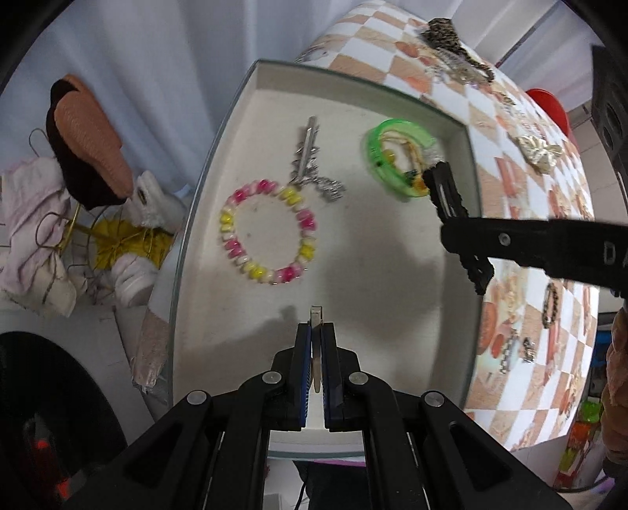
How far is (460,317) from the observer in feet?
0.568

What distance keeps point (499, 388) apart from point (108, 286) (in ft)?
3.040

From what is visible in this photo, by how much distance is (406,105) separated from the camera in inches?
7.13

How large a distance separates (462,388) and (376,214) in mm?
157

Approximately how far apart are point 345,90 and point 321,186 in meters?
0.104

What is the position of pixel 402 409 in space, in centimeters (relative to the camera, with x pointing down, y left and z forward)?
(4.6, -2.8, 6.6)

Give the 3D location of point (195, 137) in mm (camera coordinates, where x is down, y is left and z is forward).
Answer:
(-329, 306, 492)

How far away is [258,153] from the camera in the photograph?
17.1 cm

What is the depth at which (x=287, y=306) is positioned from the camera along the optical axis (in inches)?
6.30

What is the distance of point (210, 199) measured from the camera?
0.150 metres

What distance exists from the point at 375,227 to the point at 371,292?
1.92 inches

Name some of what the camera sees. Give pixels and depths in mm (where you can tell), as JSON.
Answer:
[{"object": "green bangle", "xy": [397, 165]}, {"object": "silver hair clip", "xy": [309, 156], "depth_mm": 173}, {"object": "white tray", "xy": [353, 283], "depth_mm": 170}, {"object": "thin silver clip", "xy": [316, 314], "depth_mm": 128}, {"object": "black scalloped hair clip", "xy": [445, 188], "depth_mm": 114}, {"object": "pink-and-yellow bead bracelet", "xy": [267, 232]}]

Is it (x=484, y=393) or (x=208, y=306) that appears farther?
(x=484, y=393)

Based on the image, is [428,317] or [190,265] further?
[428,317]

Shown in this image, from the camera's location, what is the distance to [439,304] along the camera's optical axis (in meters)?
0.182

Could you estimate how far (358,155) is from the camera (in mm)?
185

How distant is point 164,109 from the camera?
33.7cm

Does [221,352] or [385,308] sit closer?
[221,352]
